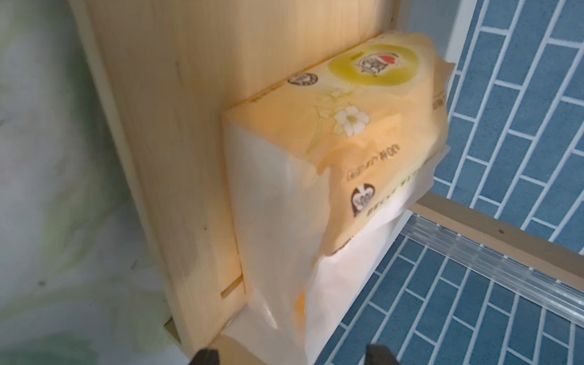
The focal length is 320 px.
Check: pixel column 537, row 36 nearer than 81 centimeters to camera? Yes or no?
yes
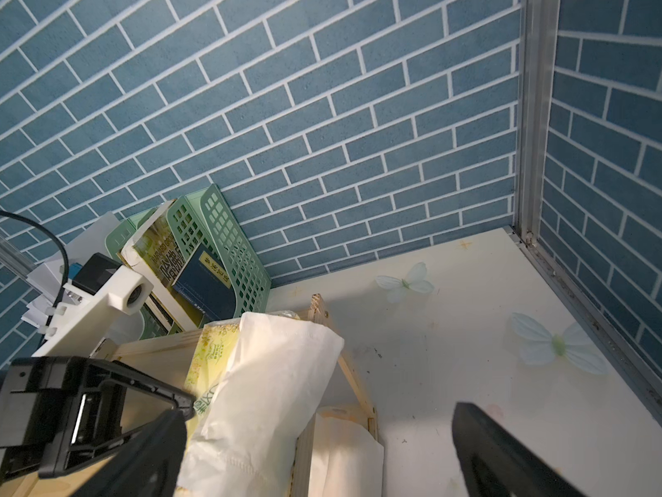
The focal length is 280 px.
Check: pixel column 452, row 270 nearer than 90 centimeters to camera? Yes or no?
yes
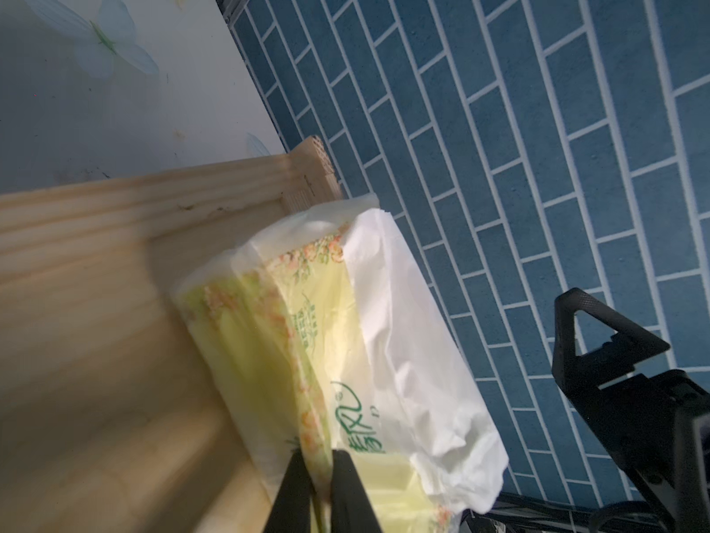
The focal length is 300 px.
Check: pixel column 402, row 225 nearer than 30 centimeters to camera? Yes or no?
no
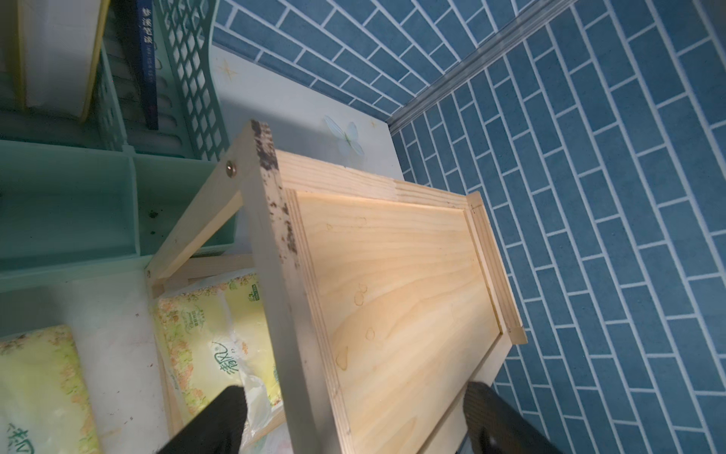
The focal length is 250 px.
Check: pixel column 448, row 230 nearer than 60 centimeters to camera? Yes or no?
yes
